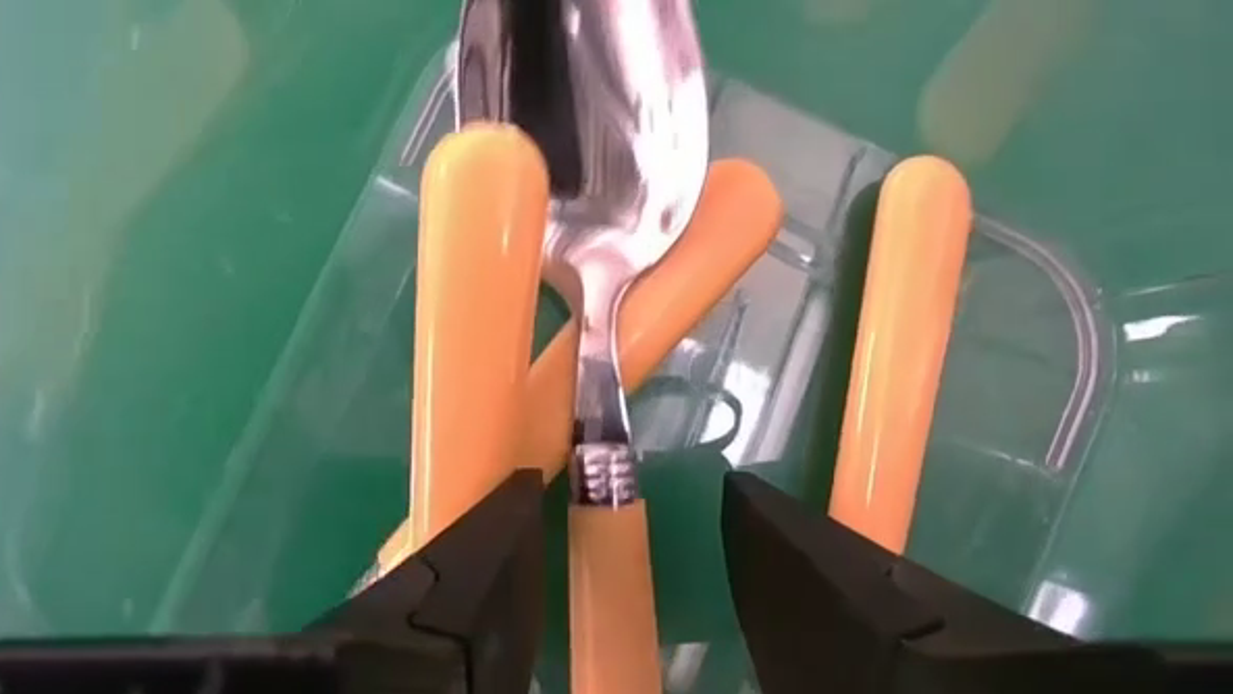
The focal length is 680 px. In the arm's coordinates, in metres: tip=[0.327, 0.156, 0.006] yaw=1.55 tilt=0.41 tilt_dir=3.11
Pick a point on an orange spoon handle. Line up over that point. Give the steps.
Orange spoon handle: at (926, 215)
Going straight down, the gripper lands at: (635, 497)
Offset right in the picture ≈ 0.046 m
Offset up in the picture ≈ 0.045 m
Picture right, in the arm's axes = (cos(yaw), sin(yaw)) = (cos(1.55), sin(1.55)) = (0.021, 1.000)
Picture up, in the arm's axes = (-sin(yaw), cos(yaw)) = (-1.000, 0.021)
Move = offset right * picture right + offset up * picture up = 0.046 * (0.021, 1.000) + 0.045 * (-1.000, 0.021) = (-0.044, 0.047) m
Goal = tip + move = (0.327, 0.156) + (-0.044, 0.047) = (0.283, 0.203) m
Length of the move = sqrt((-0.044)^2 + 0.047^2) = 0.064 m
Lined up to begin with (within 0.02 m)? 0.064 >= 0.02, so no
